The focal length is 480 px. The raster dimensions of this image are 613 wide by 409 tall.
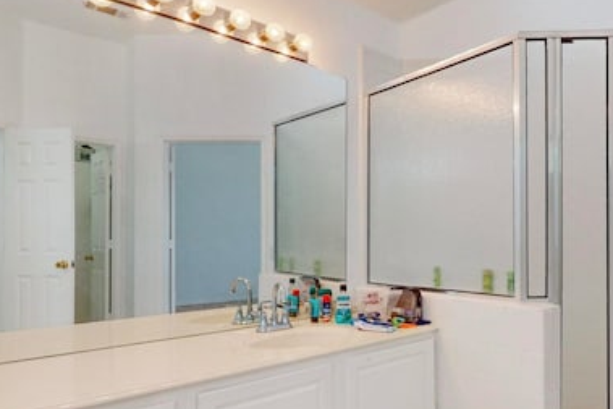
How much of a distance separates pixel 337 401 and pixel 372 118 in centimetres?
159

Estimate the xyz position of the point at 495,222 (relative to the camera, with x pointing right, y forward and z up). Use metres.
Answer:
(0.86, 2.09, -0.08)

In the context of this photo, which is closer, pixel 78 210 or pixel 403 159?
pixel 78 210

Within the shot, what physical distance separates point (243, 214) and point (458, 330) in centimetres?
113

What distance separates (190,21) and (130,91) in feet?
1.31

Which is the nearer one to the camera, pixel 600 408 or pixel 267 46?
pixel 600 408

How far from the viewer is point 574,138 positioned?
1.92 metres

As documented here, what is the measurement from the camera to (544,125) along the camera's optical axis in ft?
6.39

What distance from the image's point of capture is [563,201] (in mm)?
1896

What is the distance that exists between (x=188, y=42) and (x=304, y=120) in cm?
68

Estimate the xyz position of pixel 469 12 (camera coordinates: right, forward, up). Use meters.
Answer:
(0.98, 2.83, 1.14)

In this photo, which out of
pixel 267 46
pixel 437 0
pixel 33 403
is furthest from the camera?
pixel 437 0

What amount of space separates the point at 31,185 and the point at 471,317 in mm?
1740

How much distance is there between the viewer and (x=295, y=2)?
101 inches

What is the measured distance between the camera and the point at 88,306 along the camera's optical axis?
6.26 feet

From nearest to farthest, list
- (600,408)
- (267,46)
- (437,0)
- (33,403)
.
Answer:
1. (33,403)
2. (600,408)
3. (267,46)
4. (437,0)

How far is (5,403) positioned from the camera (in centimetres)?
130

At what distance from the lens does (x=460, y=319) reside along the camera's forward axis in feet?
6.80

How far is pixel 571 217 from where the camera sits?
190 cm

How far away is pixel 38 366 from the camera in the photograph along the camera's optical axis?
1.69m

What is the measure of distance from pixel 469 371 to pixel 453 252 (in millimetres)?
567

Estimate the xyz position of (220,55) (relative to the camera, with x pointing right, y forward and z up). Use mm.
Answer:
(-360, 2275, 654)

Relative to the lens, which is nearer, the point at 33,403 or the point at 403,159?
the point at 33,403
